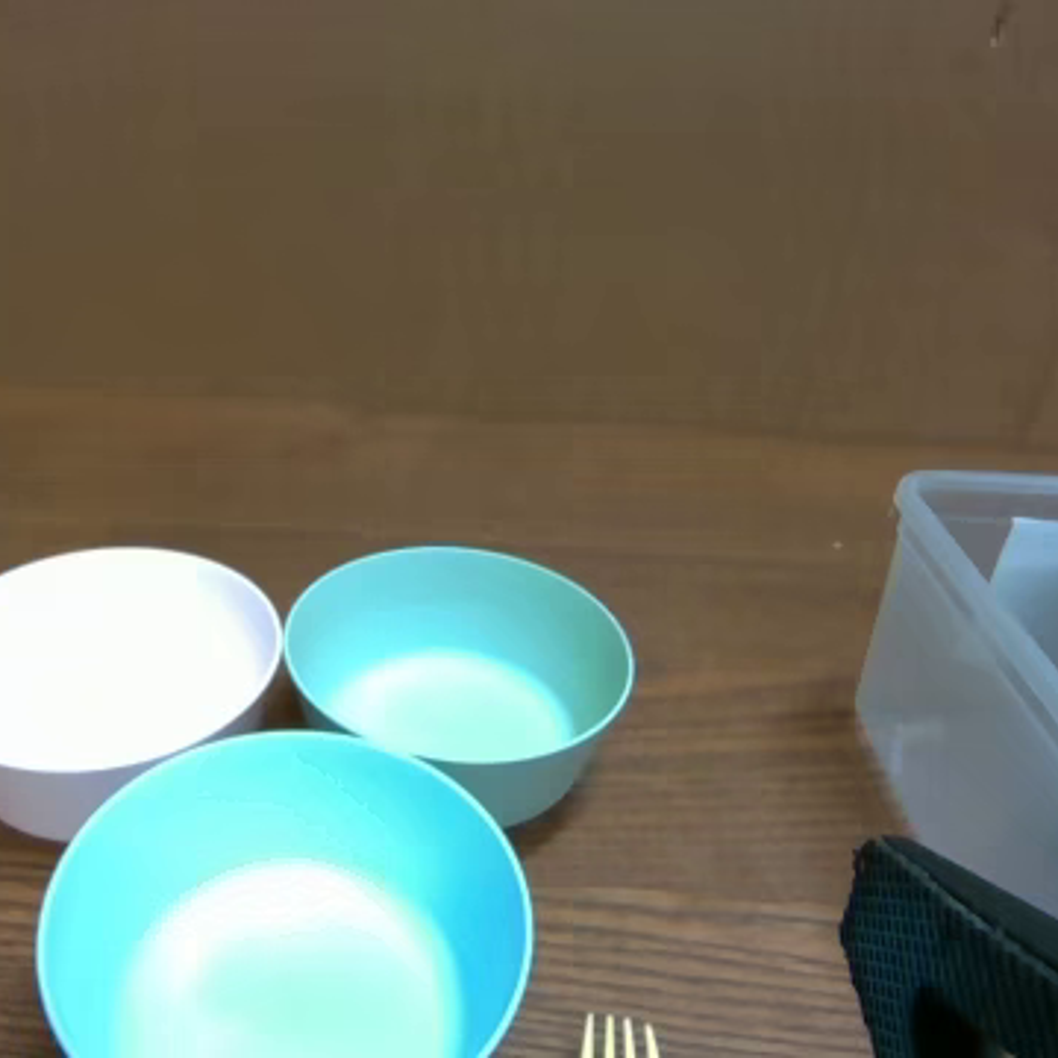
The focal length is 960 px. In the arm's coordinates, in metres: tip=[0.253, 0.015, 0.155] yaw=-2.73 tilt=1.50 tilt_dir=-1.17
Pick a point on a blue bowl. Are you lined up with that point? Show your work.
Blue bowl: at (283, 915)
Going straight down, the gripper lands: below the image
Offset right in the image ≈ -0.021 m
Offset up in the image ≈ 0.120 m
Image right, in the arm's axes = (cos(yaw), sin(yaw)) = (cos(-2.73), sin(-2.73)) = (-0.916, -0.400)
Image up, in the arm's axes = (-sin(yaw), cos(yaw)) = (0.400, -0.916)
Move = offset right × image right + offset up × image up = -0.021 × (-0.916, -0.400) + 0.120 × (0.400, -0.916) = (0.067, -0.102) m
New position = tip + move = (0.253, 0.015) + (0.067, -0.102) = (0.320, -0.087) m
Distance to move = √(0.067² + (-0.102)²) = 0.122 m
Lined up (within 0.02 m)? 0.122 ≥ 0.02, so no
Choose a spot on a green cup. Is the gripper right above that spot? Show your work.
Green cup: at (459, 656)
Going straight down, the gripper lands: below the image
Offset right in the image ≈ 0.039 m
Offset up in the image ≈ 0.244 m
Image right, in the arm's axes = (cos(yaw), sin(yaw)) = (cos(-2.73), sin(-2.73)) = (-0.916, -0.400)
Image up, in the arm's axes = (-sin(yaw), cos(yaw)) = (0.400, -0.916)
Move = offset right × image right + offset up × image up = 0.039 × (-0.916, -0.400) + 0.244 × (0.400, -0.916) = (0.062, -0.239) m
New position = tip + move = (0.253, 0.015) + (0.062, -0.239) = (0.315, -0.224) m
Distance to move = √(0.062² + (-0.239)²) = 0.247 m
Lined up (within 0.02 m)? 0.247 ≥ 0.02, so no
